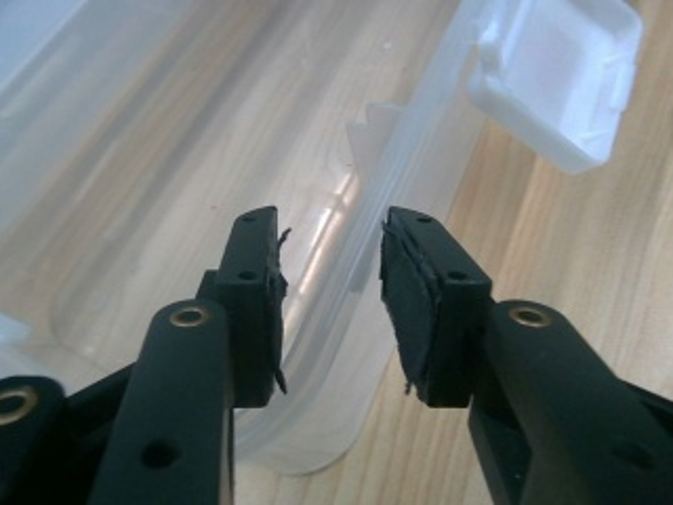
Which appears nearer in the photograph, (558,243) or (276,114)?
(558,243)

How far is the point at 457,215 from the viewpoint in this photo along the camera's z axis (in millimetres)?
210

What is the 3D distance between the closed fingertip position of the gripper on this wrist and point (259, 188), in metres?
0.140

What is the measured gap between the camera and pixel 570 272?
0.188 metres

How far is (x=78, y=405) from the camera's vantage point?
2.40 inches

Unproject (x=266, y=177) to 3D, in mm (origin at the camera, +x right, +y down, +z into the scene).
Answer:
(-38, -40, 242)

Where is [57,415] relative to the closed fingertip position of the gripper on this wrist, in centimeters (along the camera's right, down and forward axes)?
(-3.7, 1.5, -5.7)

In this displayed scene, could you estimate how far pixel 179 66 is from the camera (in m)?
0.309

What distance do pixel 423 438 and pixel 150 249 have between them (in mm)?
162

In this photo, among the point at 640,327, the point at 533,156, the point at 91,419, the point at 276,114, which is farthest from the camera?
the point at 276,114

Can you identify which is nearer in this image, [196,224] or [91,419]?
[91,419]

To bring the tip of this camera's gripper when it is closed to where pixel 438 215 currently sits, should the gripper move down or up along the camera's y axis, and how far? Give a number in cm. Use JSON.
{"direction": "up", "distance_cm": 2.3}

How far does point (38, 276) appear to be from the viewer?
0.794ft

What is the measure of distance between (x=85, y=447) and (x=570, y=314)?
0.173m

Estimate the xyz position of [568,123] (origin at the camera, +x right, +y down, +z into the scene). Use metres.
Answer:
(0.070, -0.039, 0.145)

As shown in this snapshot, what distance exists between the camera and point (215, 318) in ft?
0.238

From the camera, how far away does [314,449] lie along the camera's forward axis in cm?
17.3

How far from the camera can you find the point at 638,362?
0.168m

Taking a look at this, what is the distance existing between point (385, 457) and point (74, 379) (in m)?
0.149

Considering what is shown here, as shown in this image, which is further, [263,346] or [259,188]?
[259,188]

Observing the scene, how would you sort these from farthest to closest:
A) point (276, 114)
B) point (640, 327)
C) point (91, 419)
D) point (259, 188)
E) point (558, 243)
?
point (276, 114) > point (259, 188) > point (558, 243) > point (640, 327) > point (91, 419)

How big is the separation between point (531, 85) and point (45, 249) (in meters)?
0.257

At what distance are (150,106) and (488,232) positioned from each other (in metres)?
0.228

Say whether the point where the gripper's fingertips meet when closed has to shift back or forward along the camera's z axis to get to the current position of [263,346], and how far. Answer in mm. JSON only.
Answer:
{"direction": "back", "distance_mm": 32}

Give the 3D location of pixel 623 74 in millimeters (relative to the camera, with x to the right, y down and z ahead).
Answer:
(94, -58, 157)

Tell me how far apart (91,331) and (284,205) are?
11.6 cm

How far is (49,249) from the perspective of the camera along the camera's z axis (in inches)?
9.82
